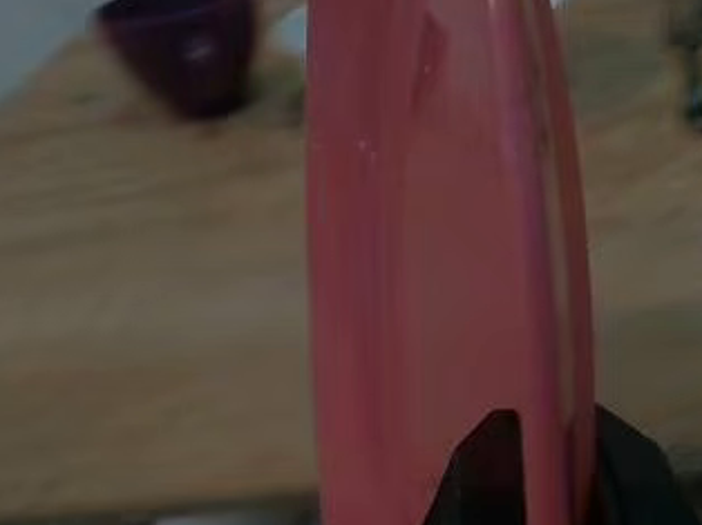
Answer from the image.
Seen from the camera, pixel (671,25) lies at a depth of 523 millimetres.
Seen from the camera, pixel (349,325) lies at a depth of 199 millimetres.
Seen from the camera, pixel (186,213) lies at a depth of 428 millimetres.
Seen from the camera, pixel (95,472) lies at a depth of 270 millimetres.
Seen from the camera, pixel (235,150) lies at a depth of 482 millimetres.
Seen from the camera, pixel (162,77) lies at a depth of 510 millimetres.
